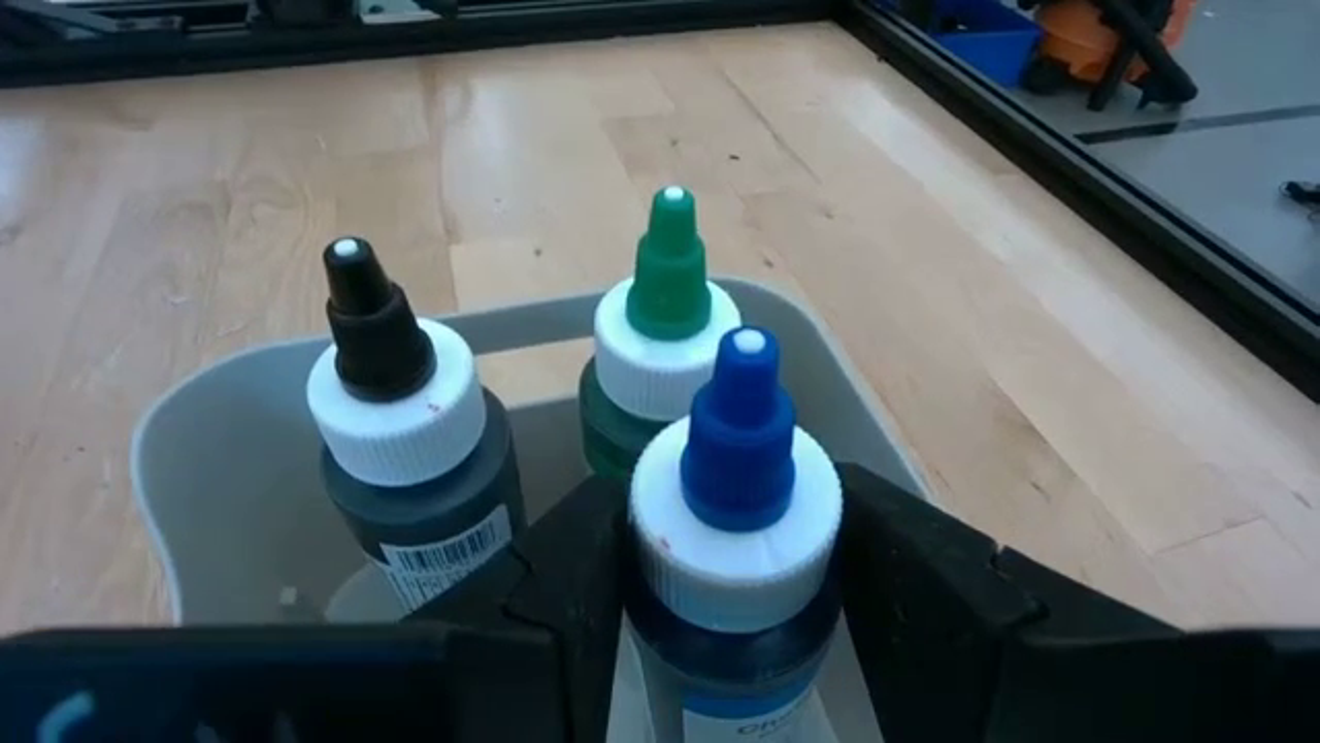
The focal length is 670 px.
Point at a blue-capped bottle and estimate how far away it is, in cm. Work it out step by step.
Position in the image: (735, 502)
Edges: (635, 532), (833, 537)
Size in the image = sqrt((833 - 635)^2 + (537 - 532)^2) = 198 px
Real size ≈ 2.5 cm
Depth = focal length * real size / size in the image = 670 * 2.5 / 198 = 8.5 cm
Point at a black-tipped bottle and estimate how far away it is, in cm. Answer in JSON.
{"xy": [419, 467], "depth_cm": 10.9}
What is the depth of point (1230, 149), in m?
2.122
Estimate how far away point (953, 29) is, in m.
2.250
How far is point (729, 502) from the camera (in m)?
0.080
